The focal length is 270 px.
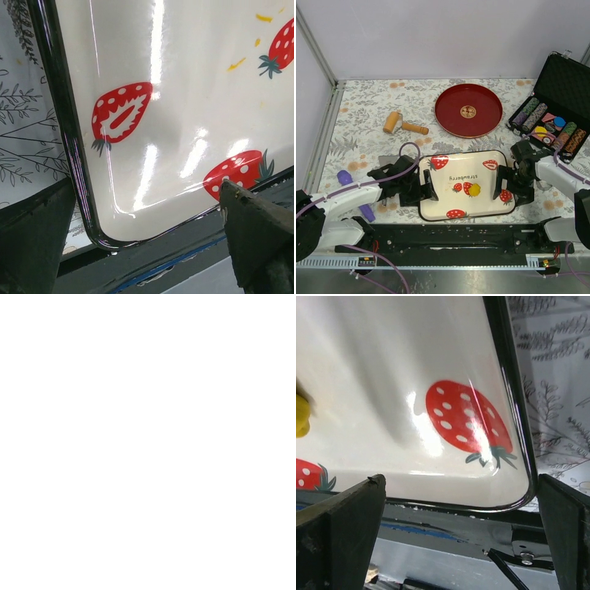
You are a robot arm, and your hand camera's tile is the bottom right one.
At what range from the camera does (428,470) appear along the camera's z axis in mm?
191

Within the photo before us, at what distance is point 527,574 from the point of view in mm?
321

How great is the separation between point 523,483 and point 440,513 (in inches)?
4.65

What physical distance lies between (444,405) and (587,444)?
73mm

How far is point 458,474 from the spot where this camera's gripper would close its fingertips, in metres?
0.03

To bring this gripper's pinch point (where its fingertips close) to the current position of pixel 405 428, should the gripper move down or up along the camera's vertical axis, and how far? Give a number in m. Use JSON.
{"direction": "up", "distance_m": 0.029}

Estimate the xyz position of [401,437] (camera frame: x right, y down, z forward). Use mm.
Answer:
(-25, -4, 167)

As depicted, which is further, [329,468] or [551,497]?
[329,468]

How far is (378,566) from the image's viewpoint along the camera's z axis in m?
0.60

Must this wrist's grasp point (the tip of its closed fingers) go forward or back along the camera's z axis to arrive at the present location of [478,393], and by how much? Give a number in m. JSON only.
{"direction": "back", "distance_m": 0.031}

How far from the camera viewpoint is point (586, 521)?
8.6 cm

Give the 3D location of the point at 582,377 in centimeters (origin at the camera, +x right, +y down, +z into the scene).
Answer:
(5.5, -2.6, 10.0)

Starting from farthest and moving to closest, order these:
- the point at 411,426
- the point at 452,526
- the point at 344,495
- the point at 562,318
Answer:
1. the point at 452,526
2. the point at 411,426
3. the point at 344,495
4. the point at 562,318

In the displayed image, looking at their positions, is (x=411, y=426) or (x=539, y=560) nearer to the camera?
(x=411, y=426)

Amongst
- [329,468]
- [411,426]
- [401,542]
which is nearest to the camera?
[411,426]

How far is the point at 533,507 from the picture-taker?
7.53 inches

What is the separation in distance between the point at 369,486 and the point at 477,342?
0.261 feet

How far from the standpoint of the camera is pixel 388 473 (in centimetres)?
20.9

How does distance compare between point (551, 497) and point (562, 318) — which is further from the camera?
point (551, 497)

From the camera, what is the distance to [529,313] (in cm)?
8.8

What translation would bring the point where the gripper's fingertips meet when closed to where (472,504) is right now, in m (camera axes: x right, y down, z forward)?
(0.011, 0.024, 0.038)

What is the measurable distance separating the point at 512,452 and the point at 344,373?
3.73 inches

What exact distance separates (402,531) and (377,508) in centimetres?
20.0

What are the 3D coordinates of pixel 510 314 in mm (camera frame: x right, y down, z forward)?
(23, -44, 90)

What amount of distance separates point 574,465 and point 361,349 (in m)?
0.12

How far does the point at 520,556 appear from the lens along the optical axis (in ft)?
0.86

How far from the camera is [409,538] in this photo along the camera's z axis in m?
0.34
